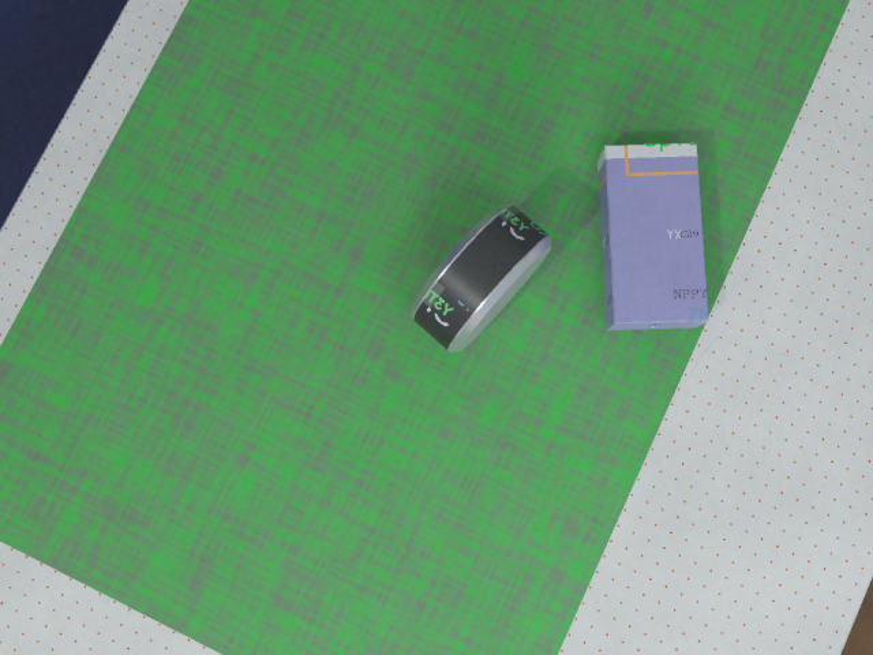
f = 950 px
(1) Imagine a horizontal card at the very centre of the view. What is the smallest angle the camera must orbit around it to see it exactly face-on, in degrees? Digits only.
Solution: 8
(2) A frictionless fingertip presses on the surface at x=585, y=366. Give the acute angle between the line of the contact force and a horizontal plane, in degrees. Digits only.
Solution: 90
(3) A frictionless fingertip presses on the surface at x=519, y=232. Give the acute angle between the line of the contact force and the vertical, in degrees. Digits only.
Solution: 39
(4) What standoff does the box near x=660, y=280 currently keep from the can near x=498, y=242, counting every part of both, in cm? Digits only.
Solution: 3.7
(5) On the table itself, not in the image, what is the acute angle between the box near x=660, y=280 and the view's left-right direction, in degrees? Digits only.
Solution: 88
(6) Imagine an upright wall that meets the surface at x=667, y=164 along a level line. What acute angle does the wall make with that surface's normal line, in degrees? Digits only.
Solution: 0
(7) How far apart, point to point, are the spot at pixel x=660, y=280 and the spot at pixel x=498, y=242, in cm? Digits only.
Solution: 11.0
